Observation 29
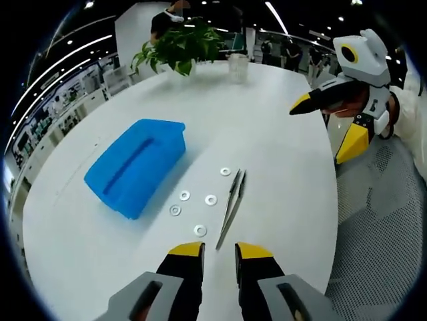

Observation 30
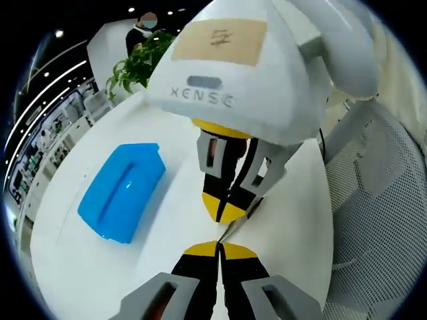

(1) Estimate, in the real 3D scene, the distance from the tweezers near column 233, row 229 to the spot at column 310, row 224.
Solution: It's about 104 mm.
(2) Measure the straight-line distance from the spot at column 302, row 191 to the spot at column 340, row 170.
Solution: Best guess: 107 mm.
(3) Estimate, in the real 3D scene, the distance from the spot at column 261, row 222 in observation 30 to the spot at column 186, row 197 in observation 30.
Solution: It comes to 113 mm.
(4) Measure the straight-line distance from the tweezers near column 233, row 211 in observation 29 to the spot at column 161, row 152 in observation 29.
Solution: Looks like 130 mm.
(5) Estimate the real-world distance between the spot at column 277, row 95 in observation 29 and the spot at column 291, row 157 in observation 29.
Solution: Roughly 351 mm.
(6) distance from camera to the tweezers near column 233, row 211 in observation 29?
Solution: 178 mm or so.
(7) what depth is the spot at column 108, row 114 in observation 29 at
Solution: Looks like 422 mm.
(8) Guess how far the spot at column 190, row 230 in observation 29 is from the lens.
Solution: It's 162 mm away.
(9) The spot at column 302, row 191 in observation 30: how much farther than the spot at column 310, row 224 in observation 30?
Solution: Something like 34 mm.
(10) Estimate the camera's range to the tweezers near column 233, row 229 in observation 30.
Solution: Roughly 165 mm from the viewpoint.
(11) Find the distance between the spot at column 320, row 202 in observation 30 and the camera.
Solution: Close to 168 mm.
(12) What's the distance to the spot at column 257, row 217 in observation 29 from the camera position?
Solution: Looks like 172 mm.
